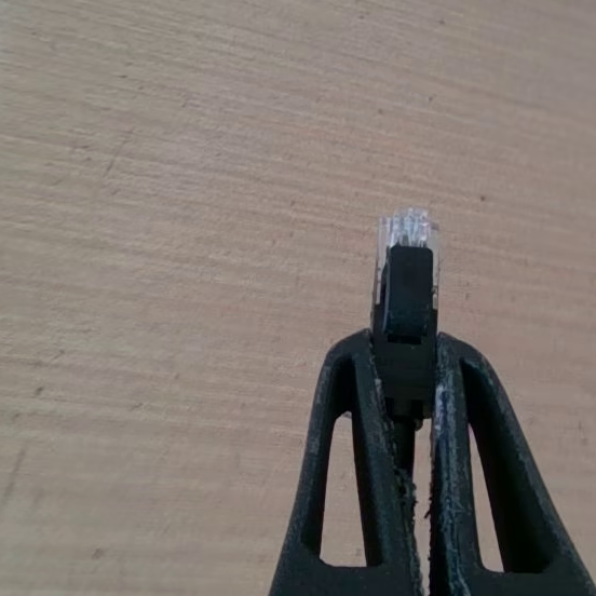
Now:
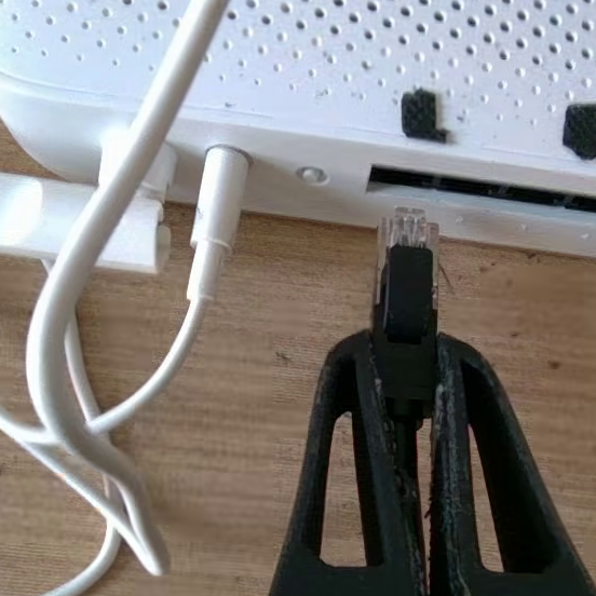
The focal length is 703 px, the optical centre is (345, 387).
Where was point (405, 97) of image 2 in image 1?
out of view
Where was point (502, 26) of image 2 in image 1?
out of view
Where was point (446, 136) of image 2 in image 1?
out of view
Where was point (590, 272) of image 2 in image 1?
out of view
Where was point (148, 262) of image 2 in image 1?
out of view
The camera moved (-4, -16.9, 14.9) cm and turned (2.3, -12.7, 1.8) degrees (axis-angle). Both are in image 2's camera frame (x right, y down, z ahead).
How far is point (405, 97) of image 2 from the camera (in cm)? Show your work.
Same point in image 1: out of view, so can't triangulate
Estimated depth ≈ 12.3 cm
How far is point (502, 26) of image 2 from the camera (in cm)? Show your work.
Same point in image 1: out of view, so can't triangulate
Estimated depth ≈ 12.7 cm
